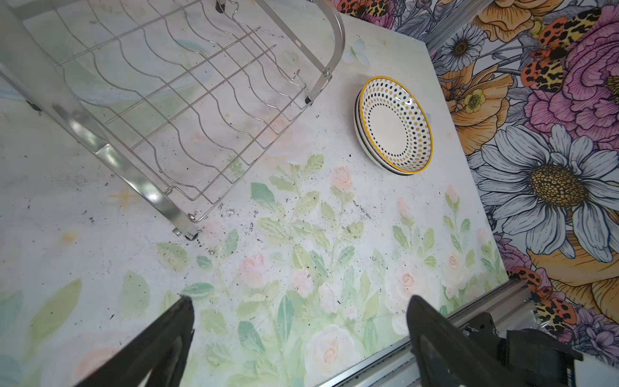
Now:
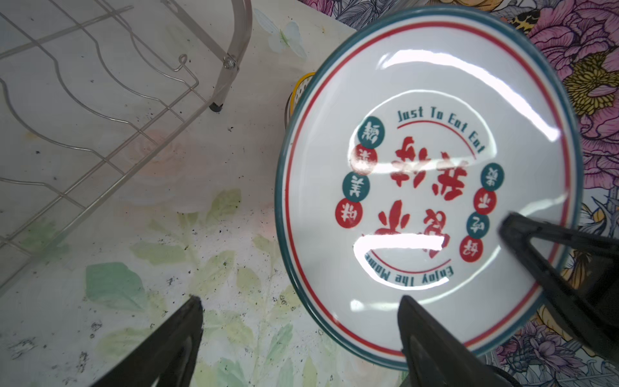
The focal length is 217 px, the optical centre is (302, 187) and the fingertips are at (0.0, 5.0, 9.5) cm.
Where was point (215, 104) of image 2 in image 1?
[309, 99]
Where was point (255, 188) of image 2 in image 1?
[332, 155]
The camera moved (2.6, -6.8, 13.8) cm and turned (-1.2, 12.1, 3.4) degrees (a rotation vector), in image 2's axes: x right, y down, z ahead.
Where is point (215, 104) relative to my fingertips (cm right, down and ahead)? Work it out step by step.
Match in image 1: (309, 99)
Lens distortion: small
With the camera's turn undone = (309, 99) rotated by (1.2, -12.1, -3.4) degrees = (257, 93)
Parallax in x = 257 − 215 = 42 px
Pixels from centre = 257 − 302 = -45 px
Depth = (focal length × move right − pixels from centre × move ahead) / parallax = (217 × 2.6 − (-45) × 13.8) / 42 = (564.2 − (-621)) / 42 = 1185.2 / 42 = 28.2 cm
Right of the camera ≈ -11.3 cm
Down from the camera ≈ -10.0 cm
From the fingertips = (right, down, depth) − fingertips = (-11.3, -10.0, 28.2) − (0.0, 5.0, 9.5) = (-11.3, -15.0, 18.7) cm
Is that point where the fingertips would close? no
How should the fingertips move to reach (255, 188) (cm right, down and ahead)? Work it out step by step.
Match in image 1: (332, 155)
Lens distortion: small, but non-square pixels can throw off triangulation
Depth by eye ≈ 28.6 cm
Right of the camera = (x − centre x) × depth / focal length = (255 − 302) × 28.6 / 217 = -6.2 cm
Down from the camera = (y − centre y) × depth / focal length = (188 − 187) × 28.6 / 217 = 0.1 cm
From the fingertips = (right, down, depth) − fingertips = (-6.2, 0.1, 28.6) − (0.0, 5.0, 9.5) = (-6.2, -4.9, 19.1) cm
Is that point where the fingertips would close? no
